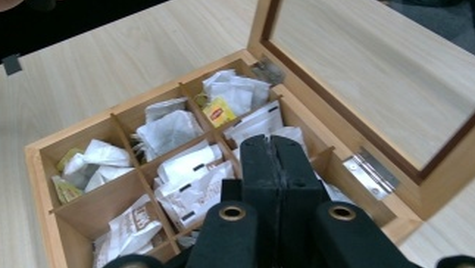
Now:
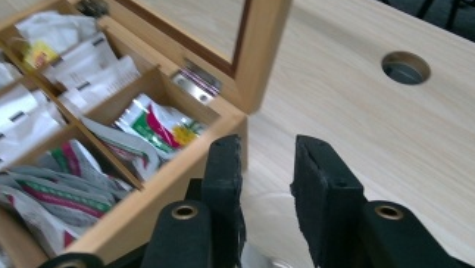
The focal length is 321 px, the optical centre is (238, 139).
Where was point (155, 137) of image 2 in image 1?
hidden
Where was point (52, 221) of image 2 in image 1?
out of view
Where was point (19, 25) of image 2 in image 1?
[205, 81]
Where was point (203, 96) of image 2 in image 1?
[375, 189]
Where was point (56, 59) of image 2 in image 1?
[236, 120]
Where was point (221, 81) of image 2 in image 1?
[400, 181]
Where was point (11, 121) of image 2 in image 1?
[193, 171]
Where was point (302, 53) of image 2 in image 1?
hidden
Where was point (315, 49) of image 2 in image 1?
hidden
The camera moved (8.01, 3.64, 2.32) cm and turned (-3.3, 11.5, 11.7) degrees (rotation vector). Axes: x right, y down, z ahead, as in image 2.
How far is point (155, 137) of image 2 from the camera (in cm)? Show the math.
In image 1: hidden, so can't triangulate
Depth: about 22.3 cm
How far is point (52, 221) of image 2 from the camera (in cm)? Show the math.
In image 1: out of view, so can't triangulate
Depth: about 18.0 cm
